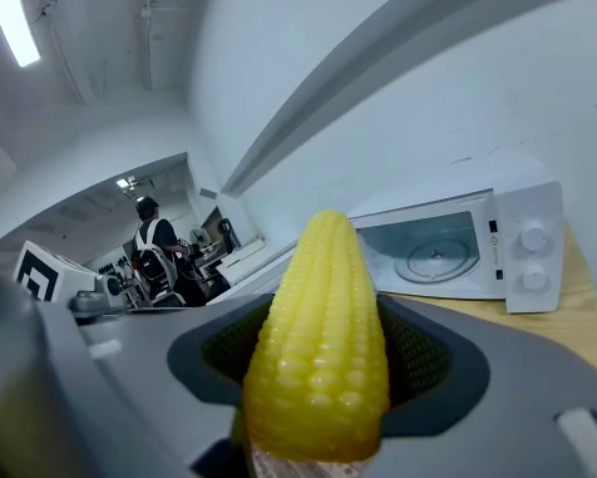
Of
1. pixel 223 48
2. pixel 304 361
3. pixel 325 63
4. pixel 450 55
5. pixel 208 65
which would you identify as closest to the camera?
pixel 304 361

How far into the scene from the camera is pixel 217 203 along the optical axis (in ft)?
8.376

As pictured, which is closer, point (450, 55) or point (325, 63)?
point (450, 55)

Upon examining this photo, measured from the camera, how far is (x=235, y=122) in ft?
3.914

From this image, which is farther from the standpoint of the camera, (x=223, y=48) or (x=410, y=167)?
(x=223, y=48)

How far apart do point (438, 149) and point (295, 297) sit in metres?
0.677

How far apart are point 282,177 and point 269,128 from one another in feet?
1.350

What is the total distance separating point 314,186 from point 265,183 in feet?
2.174

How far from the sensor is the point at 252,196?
197.9 cm

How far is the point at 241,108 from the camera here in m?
1.051

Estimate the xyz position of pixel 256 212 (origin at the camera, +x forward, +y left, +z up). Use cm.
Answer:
(209.4, 47.0, 28.5)

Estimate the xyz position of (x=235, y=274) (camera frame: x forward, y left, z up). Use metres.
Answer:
(1.523, 0.506, -0.285)

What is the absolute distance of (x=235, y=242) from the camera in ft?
8.296

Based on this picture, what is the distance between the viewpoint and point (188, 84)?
1.827m

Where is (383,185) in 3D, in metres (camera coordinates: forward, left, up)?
(0.719, -0.354, 0.222)

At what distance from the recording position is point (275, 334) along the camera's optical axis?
84 mm

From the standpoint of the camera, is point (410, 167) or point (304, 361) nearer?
point (304, 361)

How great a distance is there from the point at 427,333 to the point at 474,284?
40.7 cm

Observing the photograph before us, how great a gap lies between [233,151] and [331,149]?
0.935 meters

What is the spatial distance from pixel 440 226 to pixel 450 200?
0.337 meters

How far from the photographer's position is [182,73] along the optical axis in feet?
6.122

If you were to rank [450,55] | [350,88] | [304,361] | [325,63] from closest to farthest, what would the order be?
1. [304,361]
2. [450,55]
3. [325,63]
4. [350,88]

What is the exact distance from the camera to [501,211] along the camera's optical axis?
0.179 metres
